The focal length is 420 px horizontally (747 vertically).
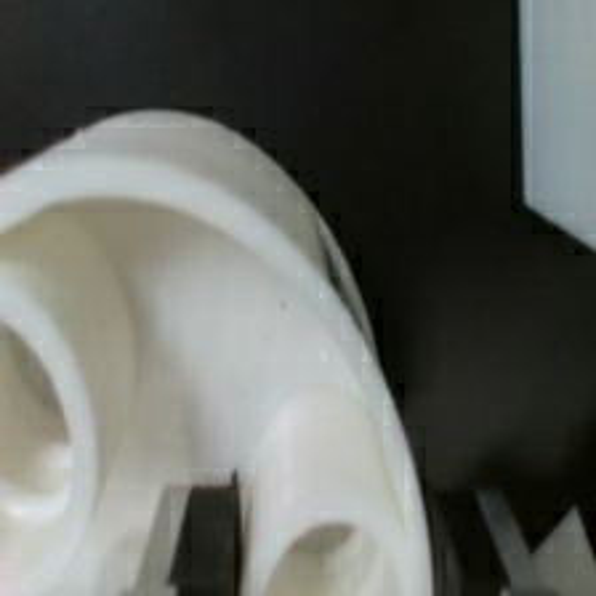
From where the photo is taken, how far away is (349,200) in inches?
3.57

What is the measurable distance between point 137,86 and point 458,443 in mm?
86

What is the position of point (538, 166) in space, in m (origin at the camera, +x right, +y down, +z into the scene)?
(0.048, -0.014, 0.085)

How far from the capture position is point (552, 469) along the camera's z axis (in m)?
0.11

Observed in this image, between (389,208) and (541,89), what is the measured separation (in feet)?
0.10

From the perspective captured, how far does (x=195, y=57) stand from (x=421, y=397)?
2.60 inches

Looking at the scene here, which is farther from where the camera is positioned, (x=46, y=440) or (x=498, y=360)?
(x=498, y=360)

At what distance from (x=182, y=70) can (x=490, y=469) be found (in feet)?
0.29

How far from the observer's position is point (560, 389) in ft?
0.34

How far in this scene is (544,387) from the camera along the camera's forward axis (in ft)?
0.33

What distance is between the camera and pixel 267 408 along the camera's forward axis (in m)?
0.08

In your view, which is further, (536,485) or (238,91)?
(536,485)

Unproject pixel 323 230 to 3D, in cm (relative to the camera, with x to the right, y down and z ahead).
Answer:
(0.4, -0.8, 8.9)

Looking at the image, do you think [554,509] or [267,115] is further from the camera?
[554,509]

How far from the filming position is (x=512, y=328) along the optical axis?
3.88 inches

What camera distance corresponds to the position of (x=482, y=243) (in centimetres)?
9.4

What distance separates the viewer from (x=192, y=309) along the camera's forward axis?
0.259ft

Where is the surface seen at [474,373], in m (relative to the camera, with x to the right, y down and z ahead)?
(0.041, 0.011, 0.100)

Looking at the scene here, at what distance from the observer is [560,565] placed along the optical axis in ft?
0.34

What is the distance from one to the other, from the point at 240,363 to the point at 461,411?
0.180 ft

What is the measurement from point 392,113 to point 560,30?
1.19 inches
